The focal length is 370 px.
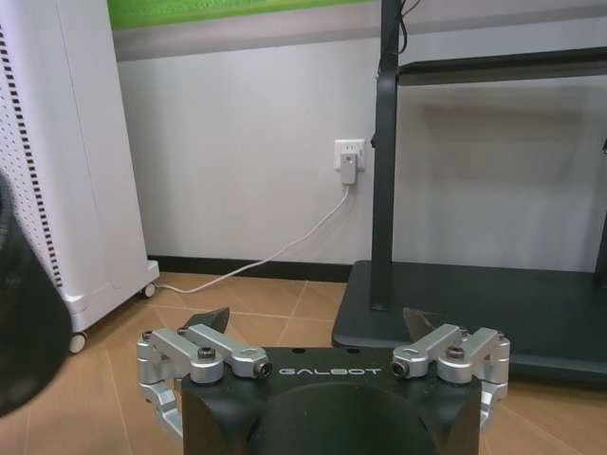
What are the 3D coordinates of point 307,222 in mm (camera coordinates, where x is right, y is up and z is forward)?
(28, 26, 1148)

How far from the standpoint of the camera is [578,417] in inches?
24.55

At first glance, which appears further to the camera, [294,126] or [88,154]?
[294,126]

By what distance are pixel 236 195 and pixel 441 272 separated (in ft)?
2.127

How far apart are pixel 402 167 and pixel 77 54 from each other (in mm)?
835

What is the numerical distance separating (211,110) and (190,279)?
1.795ft

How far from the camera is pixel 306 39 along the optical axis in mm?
998

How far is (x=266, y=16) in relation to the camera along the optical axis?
1.004m

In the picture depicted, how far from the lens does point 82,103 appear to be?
81.6 cm

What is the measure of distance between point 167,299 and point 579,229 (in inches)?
46.14

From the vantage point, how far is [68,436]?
62.5cm

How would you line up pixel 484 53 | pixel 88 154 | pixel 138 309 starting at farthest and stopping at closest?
pixel 138 309, pixel 484 53, pixel 88 154

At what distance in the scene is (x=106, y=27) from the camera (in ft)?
2.902

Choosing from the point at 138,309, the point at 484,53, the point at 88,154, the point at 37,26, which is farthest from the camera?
the point at 138,309

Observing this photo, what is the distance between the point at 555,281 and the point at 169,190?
1.142 m

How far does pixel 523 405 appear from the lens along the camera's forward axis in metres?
0.654

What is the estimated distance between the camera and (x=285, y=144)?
1.094 m

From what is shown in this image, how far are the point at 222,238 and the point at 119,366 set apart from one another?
0.522 m

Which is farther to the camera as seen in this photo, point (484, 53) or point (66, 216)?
point (484, 53)

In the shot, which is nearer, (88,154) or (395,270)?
(88,154)

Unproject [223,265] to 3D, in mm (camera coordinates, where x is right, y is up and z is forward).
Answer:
(-252, -117, 1242)

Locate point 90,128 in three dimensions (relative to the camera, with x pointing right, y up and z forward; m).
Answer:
(-0.476, 0.235, 0.843)

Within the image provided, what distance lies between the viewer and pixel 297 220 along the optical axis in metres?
1.153
